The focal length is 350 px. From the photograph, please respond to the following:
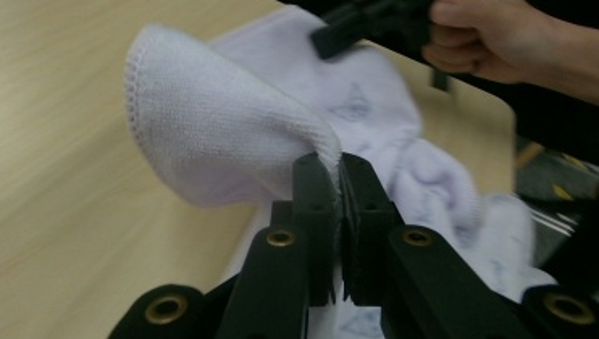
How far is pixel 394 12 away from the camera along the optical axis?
24.3 cm

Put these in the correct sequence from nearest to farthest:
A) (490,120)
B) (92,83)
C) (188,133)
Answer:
(188,133), (92,83), (490,120)

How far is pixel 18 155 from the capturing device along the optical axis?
0.221m

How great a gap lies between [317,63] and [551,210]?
1372 mm

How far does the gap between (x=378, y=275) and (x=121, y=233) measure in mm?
176

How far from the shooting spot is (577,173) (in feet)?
4.821

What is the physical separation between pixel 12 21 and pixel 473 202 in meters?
0.405

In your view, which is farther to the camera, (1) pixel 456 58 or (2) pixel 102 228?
(1) pixel 456 58

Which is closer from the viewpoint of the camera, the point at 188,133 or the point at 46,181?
the point at 188,133

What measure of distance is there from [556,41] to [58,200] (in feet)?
1.159

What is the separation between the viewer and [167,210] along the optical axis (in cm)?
22.1

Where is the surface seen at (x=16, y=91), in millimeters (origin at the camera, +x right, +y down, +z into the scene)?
(-208, -58, 252)

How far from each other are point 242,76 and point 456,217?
0.601 ft

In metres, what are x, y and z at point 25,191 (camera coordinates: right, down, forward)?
(-0.165, 0.013, 0.208)

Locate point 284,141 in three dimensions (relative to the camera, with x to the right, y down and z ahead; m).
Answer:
(-0.005, -0.010, 0.126)

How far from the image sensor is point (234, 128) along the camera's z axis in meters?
0.125

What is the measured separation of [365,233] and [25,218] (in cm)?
21.0

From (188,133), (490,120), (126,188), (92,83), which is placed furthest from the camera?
(490,120)

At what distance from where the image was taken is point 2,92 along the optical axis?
24.9cm

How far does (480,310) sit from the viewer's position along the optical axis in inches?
2.10

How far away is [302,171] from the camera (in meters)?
0.099

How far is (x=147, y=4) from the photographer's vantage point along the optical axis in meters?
0.360

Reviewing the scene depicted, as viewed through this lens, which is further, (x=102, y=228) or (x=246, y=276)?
(x=102, y=228)
